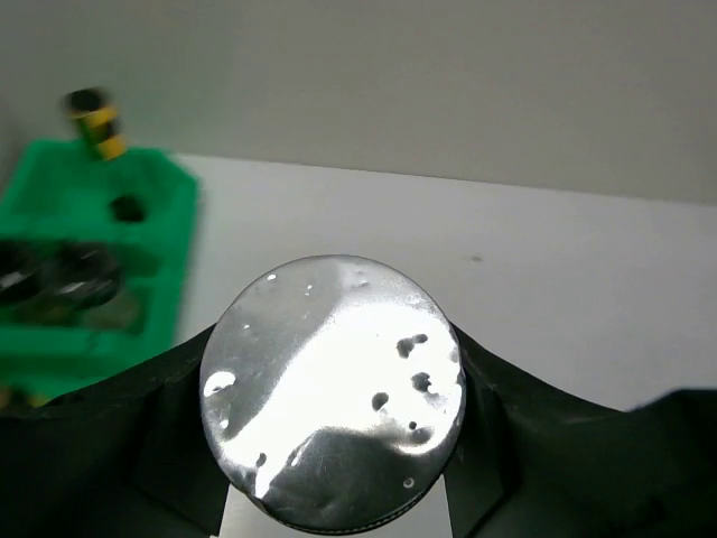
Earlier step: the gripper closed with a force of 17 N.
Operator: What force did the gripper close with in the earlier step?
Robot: The gripper closed with a force of 17 N.
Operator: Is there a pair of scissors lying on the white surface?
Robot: No, there are no scissors on the white surface.
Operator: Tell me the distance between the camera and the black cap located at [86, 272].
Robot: around 39.0 cm
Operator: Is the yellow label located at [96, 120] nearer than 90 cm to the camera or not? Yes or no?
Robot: yes
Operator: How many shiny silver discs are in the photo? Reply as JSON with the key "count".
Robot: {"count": 1}
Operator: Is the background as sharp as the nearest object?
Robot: No, the background is blurry while the nearest object is in clearer focus.
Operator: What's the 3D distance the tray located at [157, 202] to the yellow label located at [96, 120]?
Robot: around 14.1 cm
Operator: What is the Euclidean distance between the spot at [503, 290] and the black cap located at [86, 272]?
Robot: around 48.8 cm
